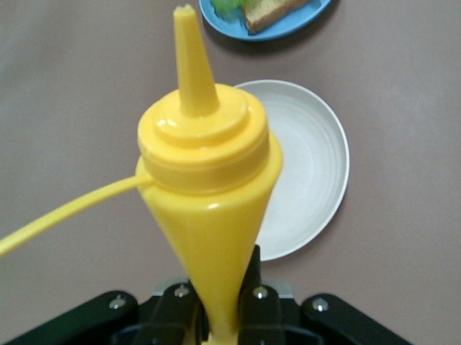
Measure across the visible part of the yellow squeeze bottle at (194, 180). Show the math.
True size ~ 3.9 cm
Opposite edges: (137, 167), (269, 198)
Size in the image = sqrt((269 - 137)**2 + (198 - 167)**2) = 136 px
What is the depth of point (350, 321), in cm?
10.1
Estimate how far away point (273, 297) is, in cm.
11.5
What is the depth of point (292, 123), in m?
0.407
